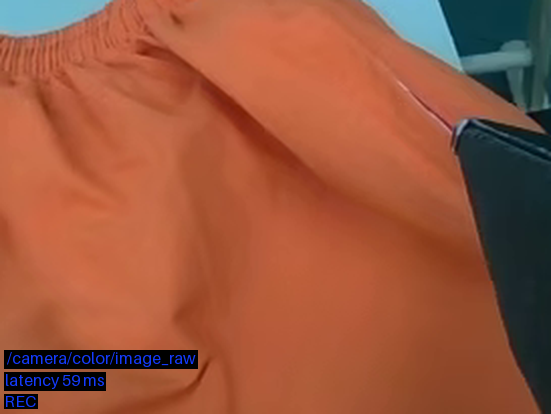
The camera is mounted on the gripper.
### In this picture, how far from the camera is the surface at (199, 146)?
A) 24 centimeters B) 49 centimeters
A

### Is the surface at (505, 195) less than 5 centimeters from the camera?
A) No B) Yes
A

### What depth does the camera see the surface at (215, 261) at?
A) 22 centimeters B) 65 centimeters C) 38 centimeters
A

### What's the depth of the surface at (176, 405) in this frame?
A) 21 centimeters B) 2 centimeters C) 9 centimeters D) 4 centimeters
A

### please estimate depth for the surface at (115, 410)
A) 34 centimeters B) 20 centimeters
B

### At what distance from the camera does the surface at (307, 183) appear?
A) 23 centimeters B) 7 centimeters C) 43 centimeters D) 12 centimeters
A

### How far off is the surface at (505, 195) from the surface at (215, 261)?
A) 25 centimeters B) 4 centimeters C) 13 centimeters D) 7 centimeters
C

